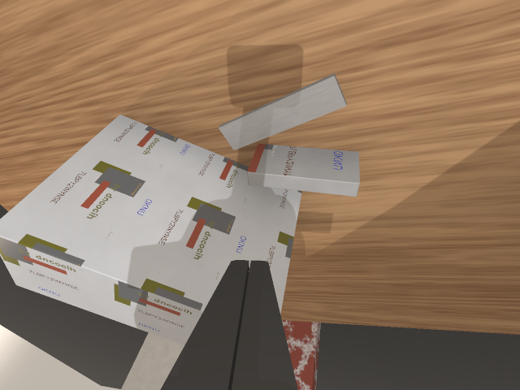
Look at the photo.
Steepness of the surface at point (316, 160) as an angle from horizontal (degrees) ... 90°
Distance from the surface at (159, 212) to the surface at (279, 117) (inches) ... 5 in
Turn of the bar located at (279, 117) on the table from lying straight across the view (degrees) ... 30°
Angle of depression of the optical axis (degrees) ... 46°
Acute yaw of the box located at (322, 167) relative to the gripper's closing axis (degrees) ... 1°
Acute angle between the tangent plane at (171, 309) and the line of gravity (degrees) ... 90°
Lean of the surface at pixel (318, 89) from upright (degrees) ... 90°
